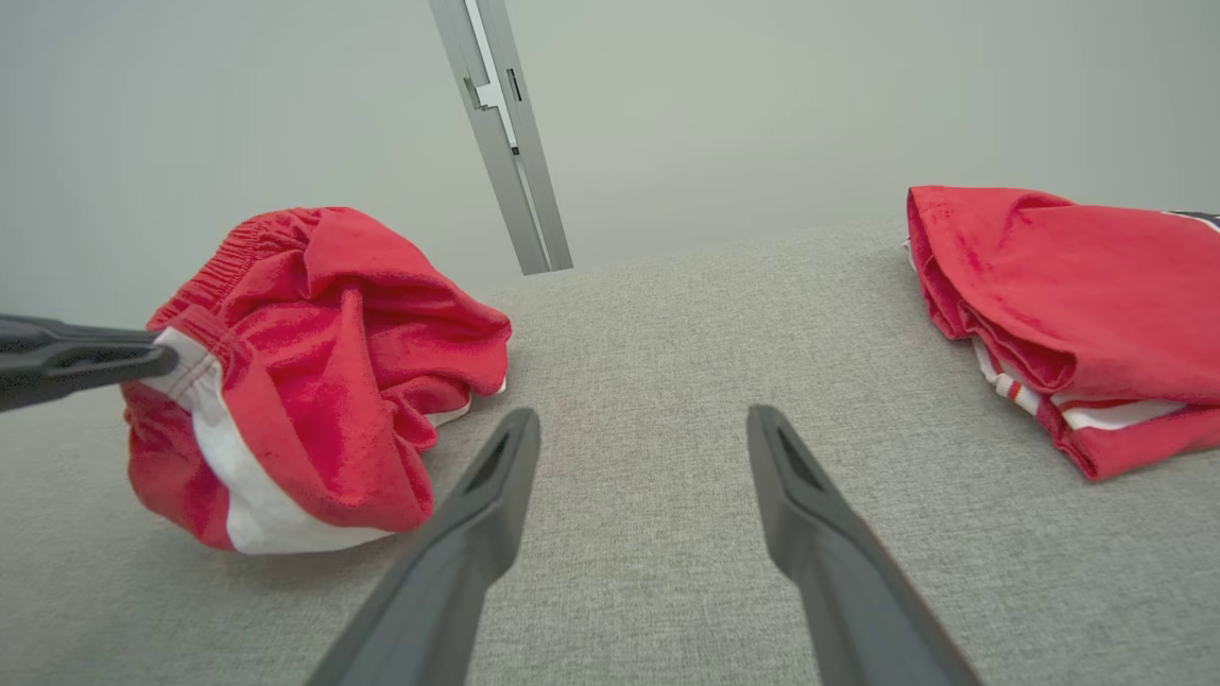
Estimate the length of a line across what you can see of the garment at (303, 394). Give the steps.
Real size ≈ 15.7 cm
Edges: (214, 548), (396, 234)
Size in the image = √((396 − 214)² + (548 − 234)²) = 363 px
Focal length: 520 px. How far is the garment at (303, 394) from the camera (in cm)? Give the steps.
Depth = focal length × real size ÷ size in the image = 520 × 15.7 ÷ 363 = 22.5 cm
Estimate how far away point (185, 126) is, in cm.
67.3
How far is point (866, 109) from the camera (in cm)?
62.5
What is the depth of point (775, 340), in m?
0.287
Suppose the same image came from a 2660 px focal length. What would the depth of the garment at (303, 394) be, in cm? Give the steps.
Depth = focal length × real size ÷ size in the image = 2660 × 15.7 ÷ 363 = 115.0 cm
